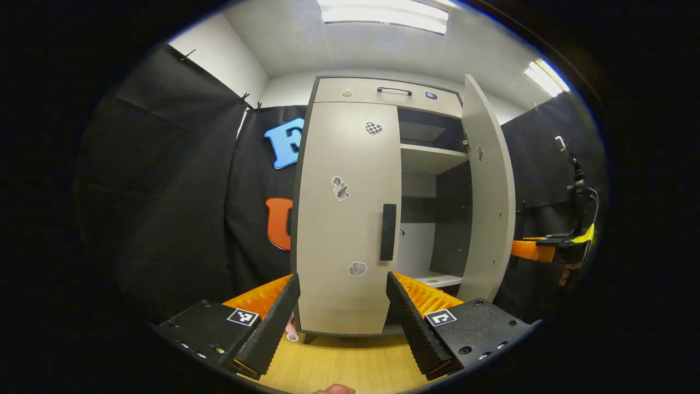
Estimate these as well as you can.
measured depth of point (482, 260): 13.3 in
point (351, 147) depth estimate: 16.3 in
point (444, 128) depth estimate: 20.9 in
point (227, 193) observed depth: 31.0 in
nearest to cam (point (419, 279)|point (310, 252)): Point (310, 252)
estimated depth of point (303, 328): 14.6 in
